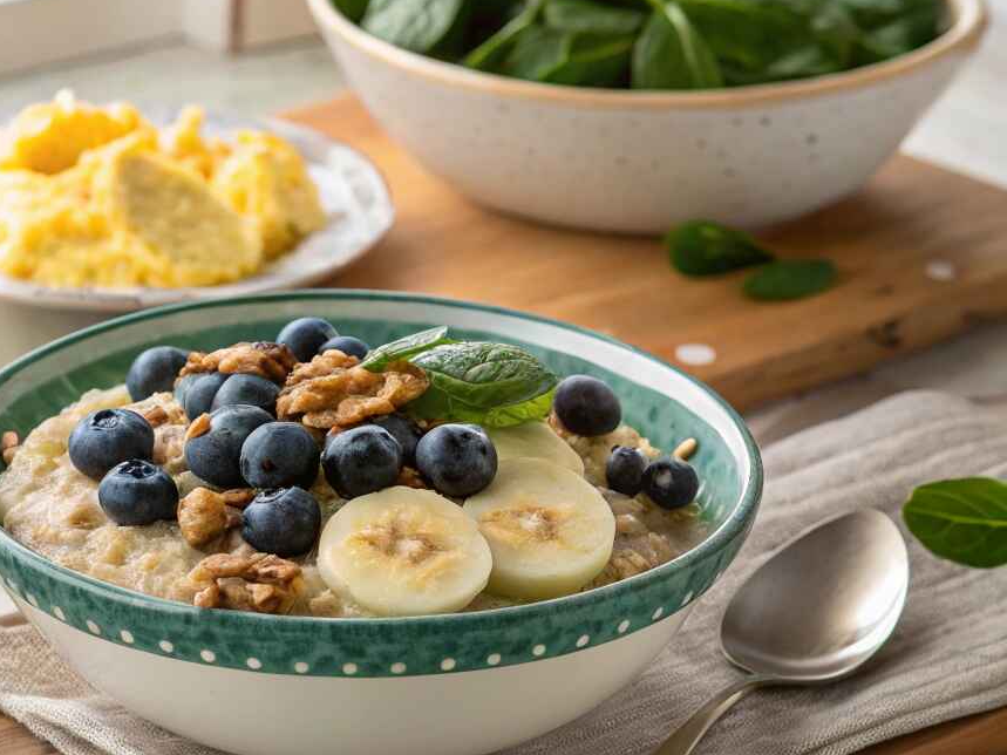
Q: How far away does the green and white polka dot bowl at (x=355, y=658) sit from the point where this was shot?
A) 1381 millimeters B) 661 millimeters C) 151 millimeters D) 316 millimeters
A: B)
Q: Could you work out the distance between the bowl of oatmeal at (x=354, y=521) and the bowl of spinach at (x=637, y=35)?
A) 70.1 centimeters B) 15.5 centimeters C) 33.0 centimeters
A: C)
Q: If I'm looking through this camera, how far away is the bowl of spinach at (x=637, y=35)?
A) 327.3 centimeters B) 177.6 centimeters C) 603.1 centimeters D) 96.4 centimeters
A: D)
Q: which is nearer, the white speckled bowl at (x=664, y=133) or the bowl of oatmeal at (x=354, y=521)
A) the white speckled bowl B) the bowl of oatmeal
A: B)
